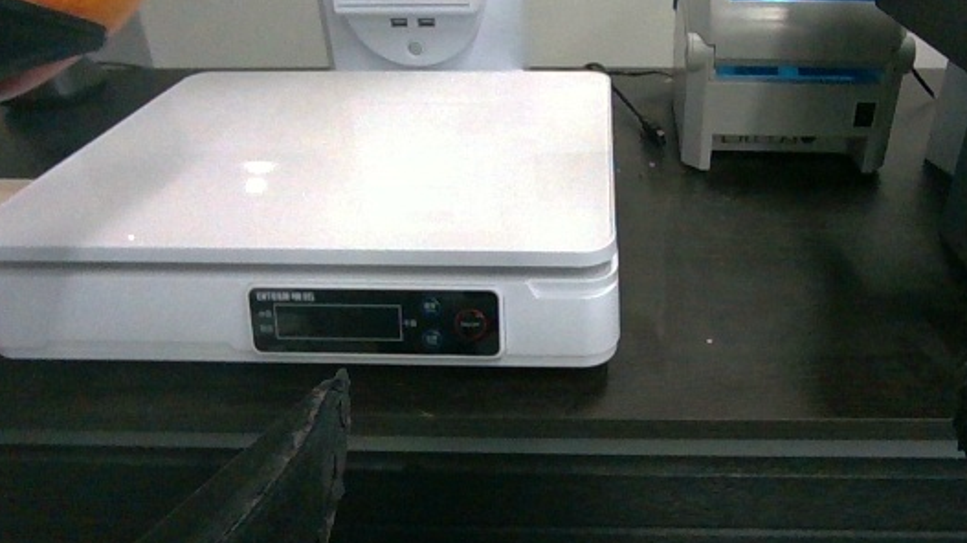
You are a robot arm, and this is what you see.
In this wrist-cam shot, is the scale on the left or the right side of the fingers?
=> left
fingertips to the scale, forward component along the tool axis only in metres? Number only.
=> 0.242
